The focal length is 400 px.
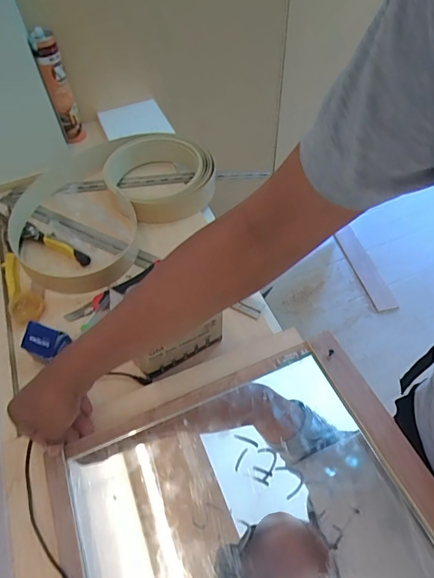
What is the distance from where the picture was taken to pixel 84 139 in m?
0.917

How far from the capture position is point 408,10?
0.675 feet

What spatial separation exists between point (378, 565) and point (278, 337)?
0.280 metres

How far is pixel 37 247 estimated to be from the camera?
28.29 inches

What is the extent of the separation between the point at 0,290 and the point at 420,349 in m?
1.273

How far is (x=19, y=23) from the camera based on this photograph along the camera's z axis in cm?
71.9

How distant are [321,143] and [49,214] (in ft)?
2.126

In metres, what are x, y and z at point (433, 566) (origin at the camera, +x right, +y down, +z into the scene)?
(0.222, 0.285, 0.409)

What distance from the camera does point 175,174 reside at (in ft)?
2.778

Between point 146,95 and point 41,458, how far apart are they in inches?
33.43

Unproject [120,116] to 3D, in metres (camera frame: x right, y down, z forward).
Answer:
(-0.245, -0.438, 1.012)

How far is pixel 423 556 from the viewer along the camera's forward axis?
0.416m

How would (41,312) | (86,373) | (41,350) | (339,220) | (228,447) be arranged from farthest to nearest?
1. (41,312)
2. (41,350)
3. (228,447)
4. (86,373)
5. (339,220)

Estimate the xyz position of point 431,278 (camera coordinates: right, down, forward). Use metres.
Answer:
(0.844, -0.042, 1.570)

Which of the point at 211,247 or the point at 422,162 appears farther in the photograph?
the point at 211,247

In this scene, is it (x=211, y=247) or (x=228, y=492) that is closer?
(x=211, y=247)

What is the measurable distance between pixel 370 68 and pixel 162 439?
0.434 meters

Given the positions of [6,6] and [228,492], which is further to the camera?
[6,6]

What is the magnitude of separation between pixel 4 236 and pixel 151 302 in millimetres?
500

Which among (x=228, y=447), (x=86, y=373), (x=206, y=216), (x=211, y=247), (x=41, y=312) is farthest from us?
(x=206, y=216)

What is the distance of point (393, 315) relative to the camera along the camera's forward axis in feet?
4.920

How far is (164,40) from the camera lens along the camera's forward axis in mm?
537

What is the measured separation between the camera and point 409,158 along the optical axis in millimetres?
245
